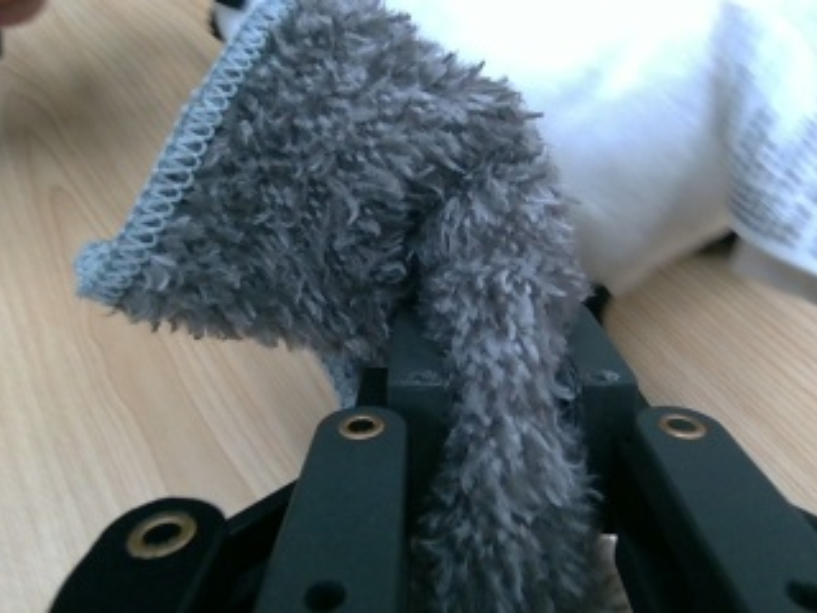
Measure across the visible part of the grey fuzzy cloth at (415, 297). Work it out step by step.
Real span ~ 8.2 cm
Opposite edges: (194, 99), (580, 445)
Span in pixels = sqrt((580 - 194)**2 + (445 - 99)**2) = 518 px
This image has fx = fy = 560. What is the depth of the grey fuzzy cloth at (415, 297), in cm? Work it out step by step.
Distance = focal length * real span / span in pixels = 560 * 8.2 / 518 = 8.9 cm
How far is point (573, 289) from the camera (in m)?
0.085
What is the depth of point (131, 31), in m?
0.318
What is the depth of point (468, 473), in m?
0.073
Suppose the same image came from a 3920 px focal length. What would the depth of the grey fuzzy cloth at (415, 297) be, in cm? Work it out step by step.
Distance = focal length * real span / span in pixels = 3920 * 8.2 / 518 = 62.1 cm
